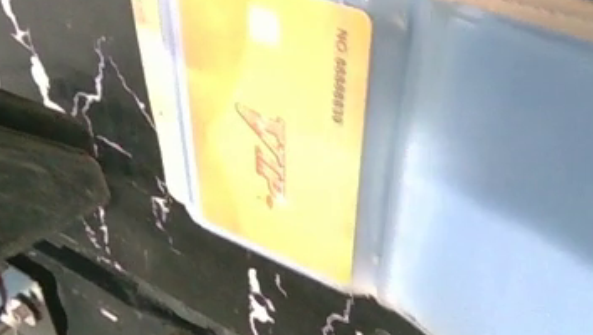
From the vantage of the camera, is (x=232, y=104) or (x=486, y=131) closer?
(x=486, y=131)

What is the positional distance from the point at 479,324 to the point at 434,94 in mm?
65

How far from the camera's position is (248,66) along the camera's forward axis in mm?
186

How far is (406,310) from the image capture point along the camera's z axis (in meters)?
0.20

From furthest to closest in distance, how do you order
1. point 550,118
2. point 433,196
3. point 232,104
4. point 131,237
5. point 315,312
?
point 131,237 > point 315,312 > point 232,104 > point 433,196 > point 550,118

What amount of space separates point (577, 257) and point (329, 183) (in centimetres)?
6.4

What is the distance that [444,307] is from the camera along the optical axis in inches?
7.63

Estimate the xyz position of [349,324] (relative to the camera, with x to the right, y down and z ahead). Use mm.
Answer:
(18, 53, 240)

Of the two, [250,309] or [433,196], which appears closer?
[433,196]

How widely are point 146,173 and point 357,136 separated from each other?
0.11 meters

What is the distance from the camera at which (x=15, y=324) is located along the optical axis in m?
0.42

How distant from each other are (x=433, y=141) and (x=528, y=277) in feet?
0.13

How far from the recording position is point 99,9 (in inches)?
8.98

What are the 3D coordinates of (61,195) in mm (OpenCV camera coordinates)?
(-53, 6, 162)

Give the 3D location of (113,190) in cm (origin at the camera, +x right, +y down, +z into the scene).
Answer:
(-7.1, 0.9, 28.3)

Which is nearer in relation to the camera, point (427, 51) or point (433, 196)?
point (427, 51)

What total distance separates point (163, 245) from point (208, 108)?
0.319 feet

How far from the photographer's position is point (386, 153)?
175 mm

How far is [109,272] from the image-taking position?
33.3cm

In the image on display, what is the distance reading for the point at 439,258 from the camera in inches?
7.35

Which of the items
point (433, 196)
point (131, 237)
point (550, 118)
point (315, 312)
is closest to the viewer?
point (550, 118)

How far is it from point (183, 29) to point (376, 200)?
2.65 inches

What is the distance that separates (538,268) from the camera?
0.547 feet
